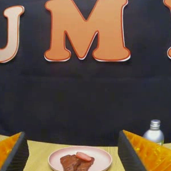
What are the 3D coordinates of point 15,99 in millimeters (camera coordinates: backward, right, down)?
(-892, -346, 88)

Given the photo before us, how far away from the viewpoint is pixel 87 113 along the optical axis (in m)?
0.81

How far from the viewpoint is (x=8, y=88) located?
895mm

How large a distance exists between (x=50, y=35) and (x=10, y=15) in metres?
0.27

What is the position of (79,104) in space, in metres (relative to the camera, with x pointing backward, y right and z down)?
(-0.810, -0.025, 0.096)

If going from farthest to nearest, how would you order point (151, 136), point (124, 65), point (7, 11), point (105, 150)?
point (7, 11)
point (124, 65)
point (105, 150)
point (151, 136)

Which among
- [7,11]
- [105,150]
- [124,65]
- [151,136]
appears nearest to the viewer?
[151,136]

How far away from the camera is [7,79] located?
35.00 inches

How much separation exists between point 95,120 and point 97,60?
0.964 feet

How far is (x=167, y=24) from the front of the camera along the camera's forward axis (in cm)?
68.5

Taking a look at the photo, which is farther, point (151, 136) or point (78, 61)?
point (78, 61)

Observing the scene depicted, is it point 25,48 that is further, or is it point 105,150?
point 25,48

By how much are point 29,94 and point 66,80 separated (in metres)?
0.21

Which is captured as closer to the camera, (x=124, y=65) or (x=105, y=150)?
(x=105, y=150)

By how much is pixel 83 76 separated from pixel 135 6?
40.8 centimetres

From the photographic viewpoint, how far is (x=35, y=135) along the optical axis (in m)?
0.89

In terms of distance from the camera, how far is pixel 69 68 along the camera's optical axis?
800mm

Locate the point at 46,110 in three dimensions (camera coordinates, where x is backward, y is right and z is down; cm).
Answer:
(-85.2, -17.6, 13.8)

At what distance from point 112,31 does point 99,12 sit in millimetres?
113

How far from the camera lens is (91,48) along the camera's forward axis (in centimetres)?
76.8

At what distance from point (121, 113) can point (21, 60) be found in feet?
1.76

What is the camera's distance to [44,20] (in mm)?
802

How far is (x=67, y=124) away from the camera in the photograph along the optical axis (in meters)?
0.83
